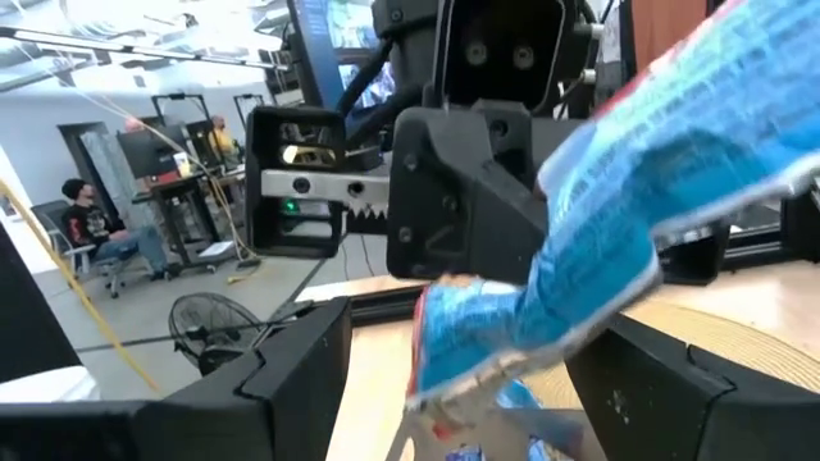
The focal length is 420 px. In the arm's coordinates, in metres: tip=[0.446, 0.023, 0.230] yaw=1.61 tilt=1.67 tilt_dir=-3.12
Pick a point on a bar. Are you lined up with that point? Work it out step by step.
Bar: pixel (468, 325)
Spot straight below the gripper: (451, 306)
Error right in the image: about 0.003 m
Error up in the image: about -0.023 m
Image right, in the arm's axes = (cos(yaw), sin(yaw)) = (cos(1.61), sin(1.61)) = (-0.039, 0.999)
Image up, in the arm's axes = (-sin(yaw), cos(yaw)) = (-0.999, -0.039)
Move = error right * image right + error up * image up = 0.003 * (-0.039, 0.999) + (-0.023) * (-0.999, -0.039) = (0.023, 0.004) m
Goal = tip + move = (0.446, 0.023) + (0.023, 0.004) = (0.469, 0.027) m
Length of the move = sqrt(0.023^2 + 0.004^2) = 0.023 m
Lined up (within 0.02 m)? 0.023 >= 0.02, so no
